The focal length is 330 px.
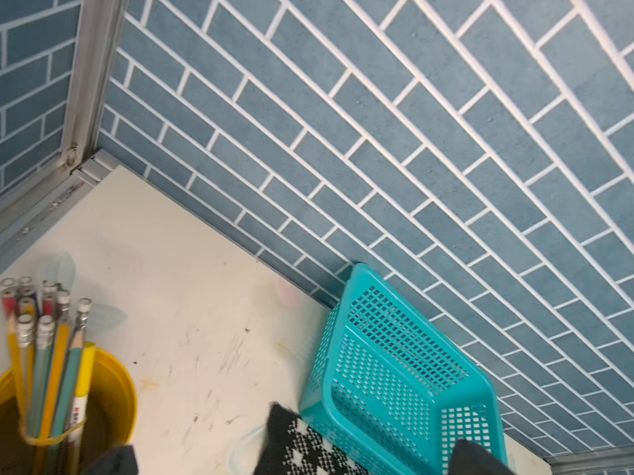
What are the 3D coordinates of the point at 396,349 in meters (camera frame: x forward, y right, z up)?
(0.616, 0.144, -0.194)

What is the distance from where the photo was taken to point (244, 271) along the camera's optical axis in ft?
1.764

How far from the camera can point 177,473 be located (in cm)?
33.1

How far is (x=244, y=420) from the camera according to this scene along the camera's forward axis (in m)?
0.405

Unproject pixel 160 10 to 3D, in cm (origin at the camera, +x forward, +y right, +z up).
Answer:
(38.0, -17.7, 23.8)

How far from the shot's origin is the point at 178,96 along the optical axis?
435mm

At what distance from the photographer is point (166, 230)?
0.486m

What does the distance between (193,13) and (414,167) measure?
309 mm

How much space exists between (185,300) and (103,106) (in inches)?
10.83

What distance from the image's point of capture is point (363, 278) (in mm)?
543

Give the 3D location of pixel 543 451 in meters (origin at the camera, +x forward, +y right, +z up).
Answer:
(0.810, 0.536, -0.479)

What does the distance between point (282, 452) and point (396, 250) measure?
1.022 ft

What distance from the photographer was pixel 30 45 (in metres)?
0.318

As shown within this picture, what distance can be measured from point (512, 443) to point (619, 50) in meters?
0.745

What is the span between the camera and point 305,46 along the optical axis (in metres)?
0.382

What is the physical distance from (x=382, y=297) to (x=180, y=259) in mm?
327

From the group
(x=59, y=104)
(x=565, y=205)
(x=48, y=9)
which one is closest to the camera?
(x=48, y=9)

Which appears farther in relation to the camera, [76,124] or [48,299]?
[76,124]

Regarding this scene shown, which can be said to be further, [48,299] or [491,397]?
[491,397]

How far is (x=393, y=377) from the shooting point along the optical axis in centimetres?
63.1

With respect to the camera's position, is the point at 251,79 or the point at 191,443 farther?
the point at 251,79

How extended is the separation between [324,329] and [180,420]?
0.273 metres

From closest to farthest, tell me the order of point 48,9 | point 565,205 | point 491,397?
point 48,9 < point 565,205 < point 491,397
